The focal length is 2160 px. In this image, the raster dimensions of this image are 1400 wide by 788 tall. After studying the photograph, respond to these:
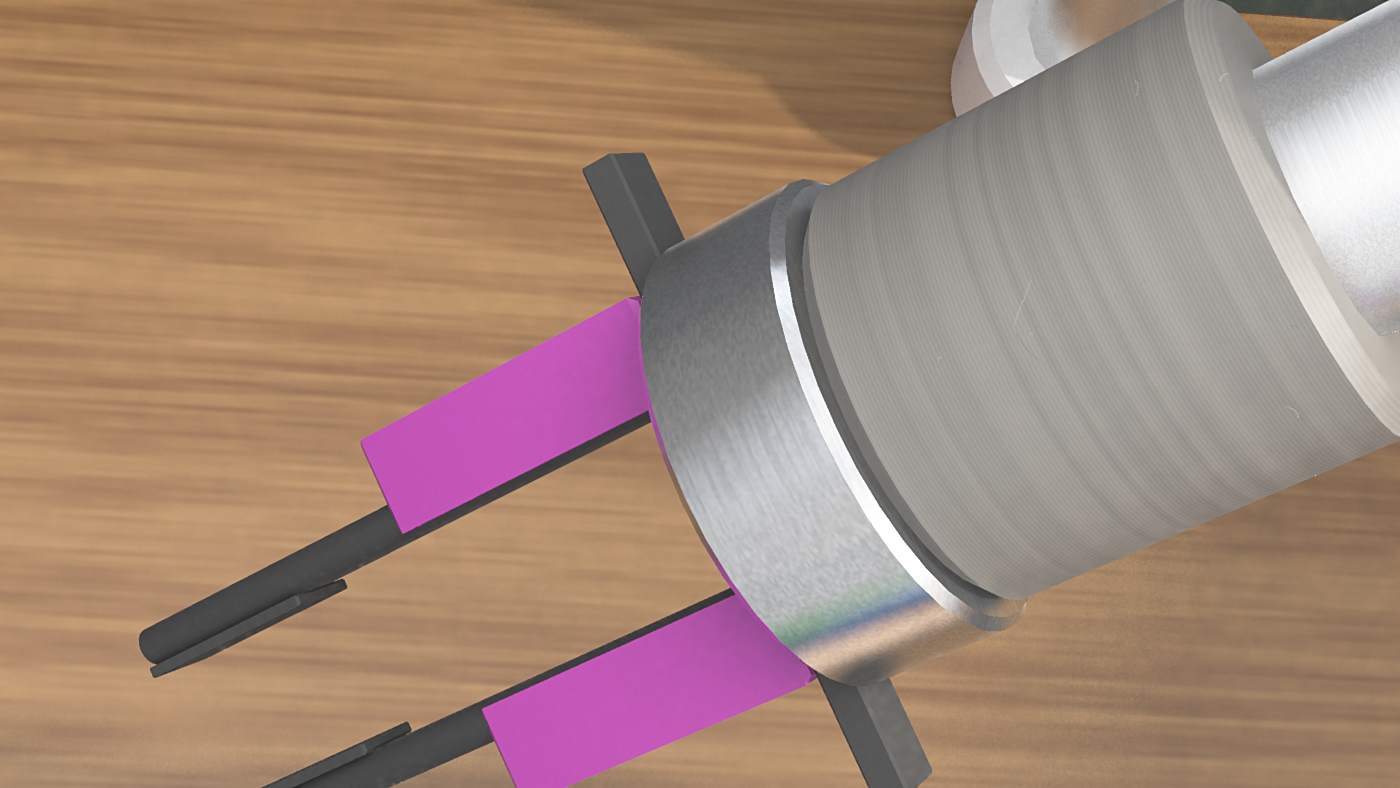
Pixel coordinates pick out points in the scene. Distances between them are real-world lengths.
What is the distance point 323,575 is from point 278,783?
38 mm

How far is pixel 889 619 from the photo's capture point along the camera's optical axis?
11.81 inches

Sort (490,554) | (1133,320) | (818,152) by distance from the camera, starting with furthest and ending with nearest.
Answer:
(818,152) > (490,554) > (1133,320)

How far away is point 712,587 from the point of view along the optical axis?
542 millimetres

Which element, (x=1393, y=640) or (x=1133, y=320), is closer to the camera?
(x=1133, y=320)

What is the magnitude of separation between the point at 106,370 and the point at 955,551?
1.035 feet

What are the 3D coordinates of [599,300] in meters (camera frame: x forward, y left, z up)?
(0.569, 0.026, 0.025)

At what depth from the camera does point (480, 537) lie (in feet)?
1.775

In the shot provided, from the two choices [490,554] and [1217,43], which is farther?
[490,554]

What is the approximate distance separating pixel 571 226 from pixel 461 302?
0.037 meters

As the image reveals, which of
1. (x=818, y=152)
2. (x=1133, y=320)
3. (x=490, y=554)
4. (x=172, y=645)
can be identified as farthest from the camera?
(x=818, y=152)

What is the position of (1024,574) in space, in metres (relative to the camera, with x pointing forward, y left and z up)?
(0.300, -0.045, -0.025)

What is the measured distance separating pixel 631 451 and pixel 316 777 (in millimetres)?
200

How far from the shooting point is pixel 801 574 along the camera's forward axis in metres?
0.296

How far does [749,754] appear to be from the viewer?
527 millimetres

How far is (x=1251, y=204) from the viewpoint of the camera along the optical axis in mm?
265

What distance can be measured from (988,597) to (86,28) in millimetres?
367

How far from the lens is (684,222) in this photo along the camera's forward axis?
58.1 cm

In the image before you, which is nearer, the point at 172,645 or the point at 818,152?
the point at 172,645

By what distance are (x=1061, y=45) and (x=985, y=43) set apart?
0.078ft

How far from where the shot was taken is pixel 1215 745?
1.771 feet

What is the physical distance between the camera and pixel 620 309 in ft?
1.080

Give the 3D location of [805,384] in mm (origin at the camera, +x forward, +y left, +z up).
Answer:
(289, -14, 1)
